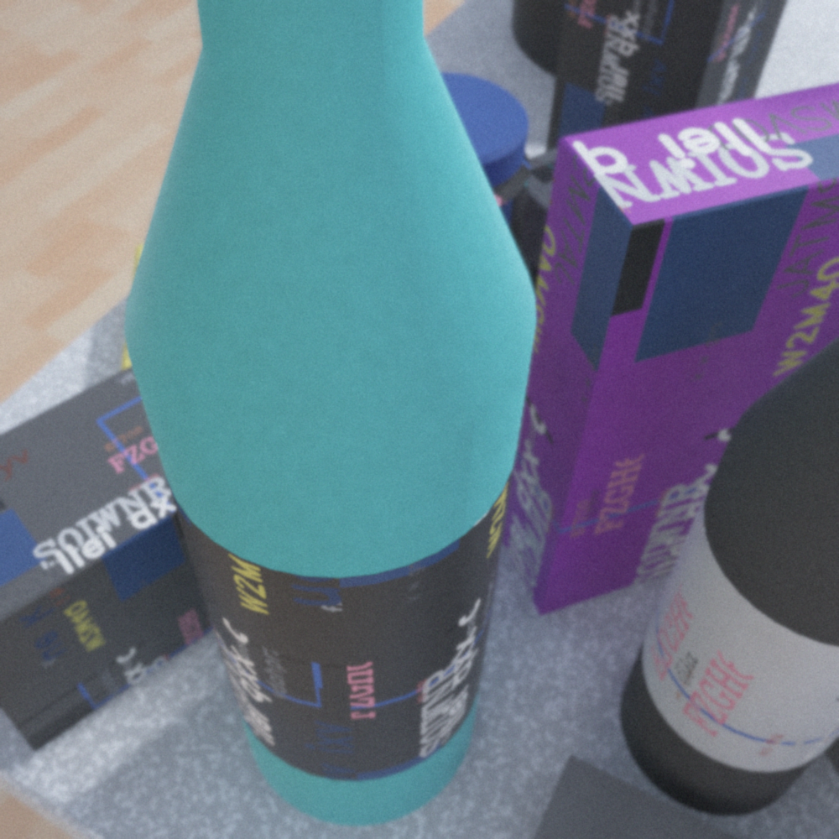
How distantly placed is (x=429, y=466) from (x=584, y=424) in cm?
10.8

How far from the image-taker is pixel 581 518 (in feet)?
0.982

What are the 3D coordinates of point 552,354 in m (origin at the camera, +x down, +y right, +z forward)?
(-0.018, 0.038, 0.269)

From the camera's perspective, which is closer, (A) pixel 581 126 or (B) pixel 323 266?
(B) pixel 323 266

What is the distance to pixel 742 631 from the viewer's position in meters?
0.226

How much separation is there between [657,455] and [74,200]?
153.0 cm

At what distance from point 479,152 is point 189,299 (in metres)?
0.194

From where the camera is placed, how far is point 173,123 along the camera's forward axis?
1765mm

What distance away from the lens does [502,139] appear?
1.066ft

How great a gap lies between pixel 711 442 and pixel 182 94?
174.8cm

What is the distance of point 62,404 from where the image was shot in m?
0.306

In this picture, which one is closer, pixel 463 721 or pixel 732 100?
pixel 463 721

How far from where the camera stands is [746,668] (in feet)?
0.766

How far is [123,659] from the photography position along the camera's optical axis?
310mm

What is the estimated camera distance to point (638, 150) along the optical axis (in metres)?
0.227

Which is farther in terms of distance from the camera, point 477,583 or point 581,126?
point 581,126

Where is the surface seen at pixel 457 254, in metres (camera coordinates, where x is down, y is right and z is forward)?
(-0.026, 0.006, 0.148)

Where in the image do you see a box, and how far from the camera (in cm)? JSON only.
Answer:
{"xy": [665, 326], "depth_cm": 24.0}
